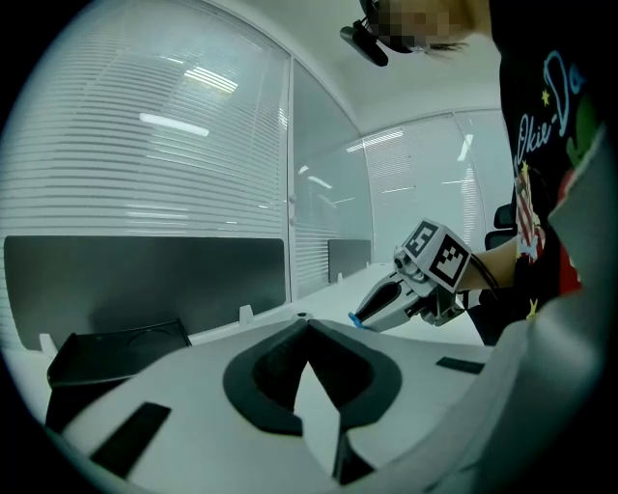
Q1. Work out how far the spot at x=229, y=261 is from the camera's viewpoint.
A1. ~14.0 inches

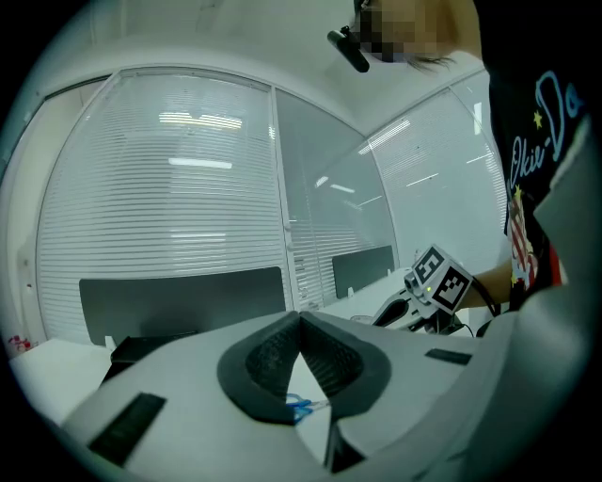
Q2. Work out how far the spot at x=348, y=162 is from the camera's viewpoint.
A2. ~42.9 inches

